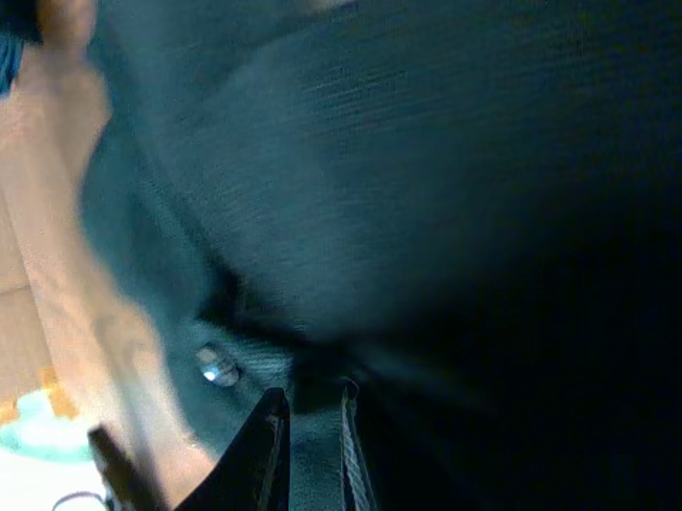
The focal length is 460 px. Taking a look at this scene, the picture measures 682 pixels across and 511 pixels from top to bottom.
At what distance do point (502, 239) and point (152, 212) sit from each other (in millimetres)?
194

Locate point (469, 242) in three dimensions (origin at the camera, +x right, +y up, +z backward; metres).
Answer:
(0.030, 0.003, -0.109)

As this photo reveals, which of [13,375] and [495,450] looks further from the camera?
[13,375]

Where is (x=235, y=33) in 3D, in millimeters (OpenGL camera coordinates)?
(-36, 75, -153)

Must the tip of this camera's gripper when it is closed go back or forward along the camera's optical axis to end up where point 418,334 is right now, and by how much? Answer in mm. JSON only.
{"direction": "forward", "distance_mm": 30}

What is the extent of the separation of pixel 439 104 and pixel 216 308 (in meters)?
0.138

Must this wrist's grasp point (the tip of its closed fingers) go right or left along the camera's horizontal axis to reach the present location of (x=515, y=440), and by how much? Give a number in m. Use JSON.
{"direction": "right", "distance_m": 0.048}

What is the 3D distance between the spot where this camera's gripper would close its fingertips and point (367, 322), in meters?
0.045

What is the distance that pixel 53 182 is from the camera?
43.5cm

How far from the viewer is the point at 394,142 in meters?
0.118

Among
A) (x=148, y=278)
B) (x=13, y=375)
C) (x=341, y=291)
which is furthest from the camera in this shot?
(x=13, y=375)

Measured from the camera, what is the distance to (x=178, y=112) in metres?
0.193

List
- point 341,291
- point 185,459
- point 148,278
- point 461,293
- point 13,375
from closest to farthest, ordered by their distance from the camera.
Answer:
point 461,293 → point 341,291 → point 148,278 → point 185,459 → point 13,375

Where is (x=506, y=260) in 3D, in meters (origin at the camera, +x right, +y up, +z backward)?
(0.036, -0.001, -0.104)

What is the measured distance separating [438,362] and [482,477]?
3.2cm

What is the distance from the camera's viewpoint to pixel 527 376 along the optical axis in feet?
0.355

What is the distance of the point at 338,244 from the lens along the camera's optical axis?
13.9 cm

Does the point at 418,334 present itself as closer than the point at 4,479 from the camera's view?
Yes

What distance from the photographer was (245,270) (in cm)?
18.3

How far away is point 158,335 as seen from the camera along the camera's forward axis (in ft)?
0.904

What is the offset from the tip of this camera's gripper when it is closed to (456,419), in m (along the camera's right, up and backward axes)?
(0.036, -0.009, -0.028)

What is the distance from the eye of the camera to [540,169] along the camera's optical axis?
95 millimetres

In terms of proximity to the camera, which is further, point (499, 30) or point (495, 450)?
point (495, 450)

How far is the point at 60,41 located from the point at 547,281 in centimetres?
34.6

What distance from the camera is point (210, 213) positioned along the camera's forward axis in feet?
0.630

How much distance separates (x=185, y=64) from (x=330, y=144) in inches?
3.43
